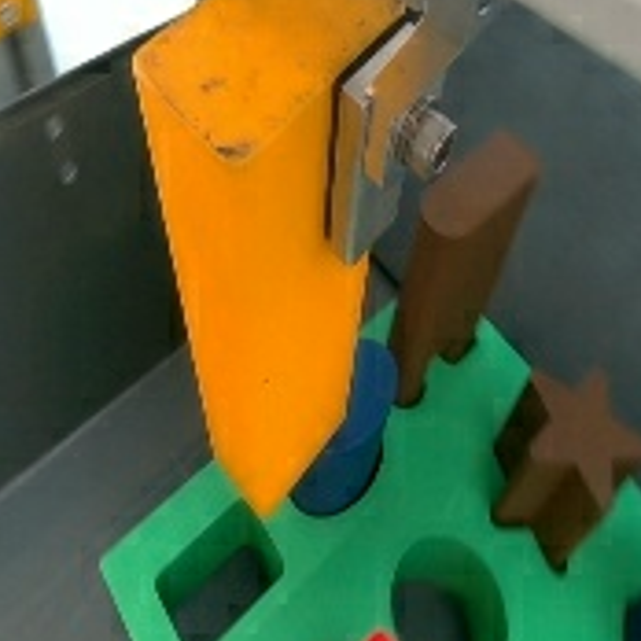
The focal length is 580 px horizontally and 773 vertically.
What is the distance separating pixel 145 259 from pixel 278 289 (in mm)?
206

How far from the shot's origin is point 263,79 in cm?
11.8

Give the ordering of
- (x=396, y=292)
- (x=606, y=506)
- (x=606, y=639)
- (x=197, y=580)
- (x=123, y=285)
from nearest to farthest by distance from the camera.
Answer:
(x=606, y=506)
(x=606, y=639)
(x=197, y=580)
(x=123, y=285)
(x=396, y=292)

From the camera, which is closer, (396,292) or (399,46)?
(399,46)

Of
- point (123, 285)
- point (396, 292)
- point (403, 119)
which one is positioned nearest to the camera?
point (403, 119)

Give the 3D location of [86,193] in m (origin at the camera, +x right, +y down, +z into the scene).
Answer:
(-0.122, -0.050, 0.290)

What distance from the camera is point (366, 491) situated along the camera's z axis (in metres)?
0.294

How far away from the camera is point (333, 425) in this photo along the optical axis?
239mm

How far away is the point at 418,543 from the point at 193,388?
157 mm

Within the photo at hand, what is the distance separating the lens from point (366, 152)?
0.122 metres

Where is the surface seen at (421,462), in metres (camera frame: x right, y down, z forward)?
(0.051, 0.054, 0.301)

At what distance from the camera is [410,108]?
114 mm

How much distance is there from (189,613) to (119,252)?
0.496 ft

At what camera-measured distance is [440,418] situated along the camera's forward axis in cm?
31.5

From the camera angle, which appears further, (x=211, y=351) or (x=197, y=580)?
(x=197, y=580)

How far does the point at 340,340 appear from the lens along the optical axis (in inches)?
7.78

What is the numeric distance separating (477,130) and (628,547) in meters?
0.204

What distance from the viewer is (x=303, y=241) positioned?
14.4 cm

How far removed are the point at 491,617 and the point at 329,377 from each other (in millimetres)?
142

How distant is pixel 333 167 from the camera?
0.134 m

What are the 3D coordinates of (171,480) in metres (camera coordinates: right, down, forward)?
(-0.088, 0.070, 0.334)

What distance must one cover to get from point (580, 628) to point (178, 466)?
21.5cm

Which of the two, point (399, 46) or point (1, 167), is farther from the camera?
point (1, 167)
